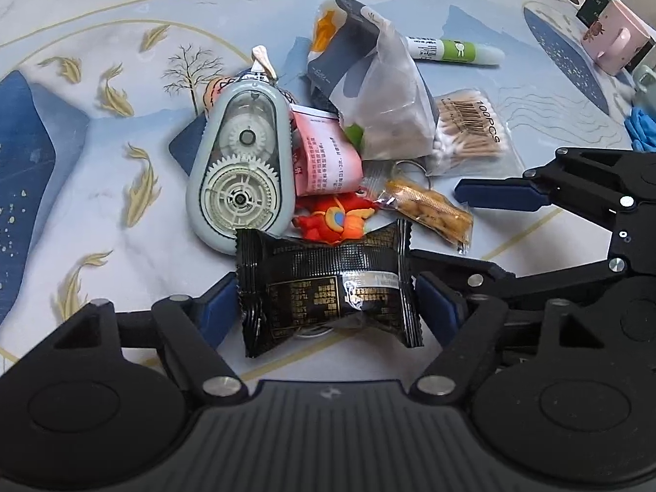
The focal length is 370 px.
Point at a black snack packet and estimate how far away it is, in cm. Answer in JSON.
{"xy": [294, 283], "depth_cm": 13.4}
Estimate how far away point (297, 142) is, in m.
0.172
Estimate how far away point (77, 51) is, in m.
0.210
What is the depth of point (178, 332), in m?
0.079
